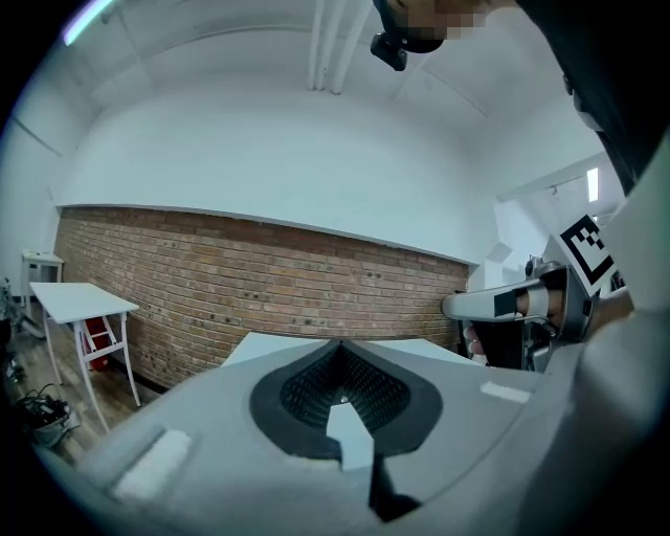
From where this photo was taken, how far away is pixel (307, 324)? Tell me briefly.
Approximately 94.2 centimetres.
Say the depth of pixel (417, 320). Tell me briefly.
Roughly 113.7 centimetres from the viewpoint.
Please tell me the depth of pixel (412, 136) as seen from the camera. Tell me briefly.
Somewhere near 111.6 centimetres.
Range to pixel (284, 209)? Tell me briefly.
83.2 centimetres.
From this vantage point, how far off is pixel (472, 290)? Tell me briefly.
Roughly 127.6 centimetres.
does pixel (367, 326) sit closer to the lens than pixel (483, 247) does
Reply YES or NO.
YES
